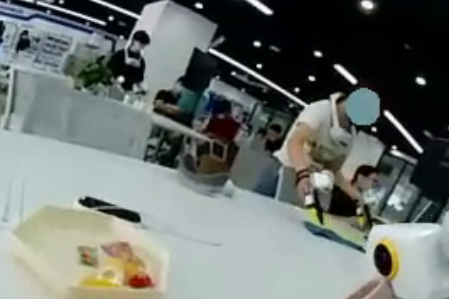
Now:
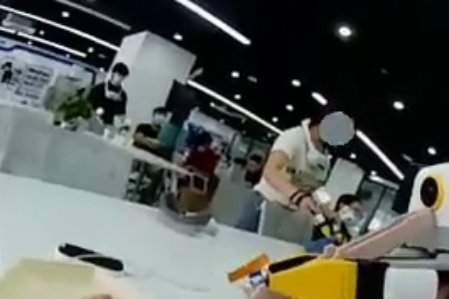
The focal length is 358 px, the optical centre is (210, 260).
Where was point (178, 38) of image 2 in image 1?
[199, 6]
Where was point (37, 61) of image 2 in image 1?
[56, 30]
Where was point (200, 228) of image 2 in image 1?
[217, 189]
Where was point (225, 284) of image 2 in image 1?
[239, 240]
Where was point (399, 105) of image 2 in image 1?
[421, 81]
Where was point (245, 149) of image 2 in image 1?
[266, 119]
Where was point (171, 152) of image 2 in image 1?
[191, 119]
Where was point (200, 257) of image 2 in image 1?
[216, 215]
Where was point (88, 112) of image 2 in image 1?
[108, 79]
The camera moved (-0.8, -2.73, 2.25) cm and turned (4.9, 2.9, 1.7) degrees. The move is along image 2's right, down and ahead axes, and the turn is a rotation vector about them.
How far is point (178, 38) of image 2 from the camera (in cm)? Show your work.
Match in image 1: (199, 6)
Lens distortion: too large to triangulate
Depth by eye ≈ 498.8 cm
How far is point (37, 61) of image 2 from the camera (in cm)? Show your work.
Match in image 1: (56, 30)
Lens distortion: too large to triangulate
Depth by eye ≈ 524.0 cm
